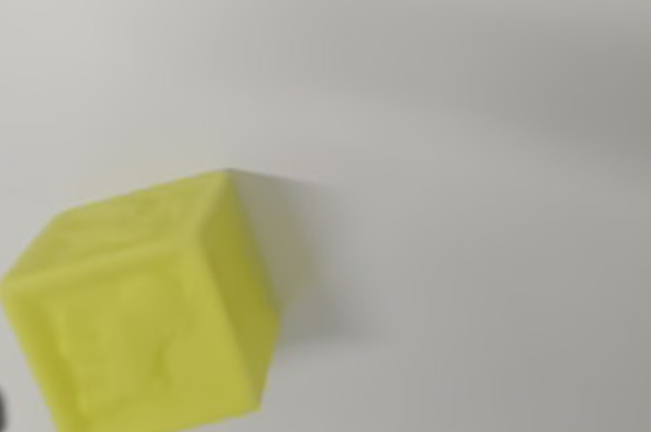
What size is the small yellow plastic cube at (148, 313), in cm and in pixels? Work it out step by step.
Real span ~ 7.0 cm
Opposite edges: (25, 348), (264, 282)
Span in pixels = sqrt((264 - 25)**2 + (348 - 282)**2) = 248 px
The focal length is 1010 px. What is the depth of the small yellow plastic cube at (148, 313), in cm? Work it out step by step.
Depth = focal length * real span / span in pixels = 1010 * 7.0 / 248 = 28.5 cm
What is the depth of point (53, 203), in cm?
30.9
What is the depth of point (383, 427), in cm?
33.3
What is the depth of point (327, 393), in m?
0.329
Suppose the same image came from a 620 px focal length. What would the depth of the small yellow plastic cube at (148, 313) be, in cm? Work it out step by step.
Depth = focal length * real span / span in pixels = 620 * 7.0 / 248 = 17.5 cm
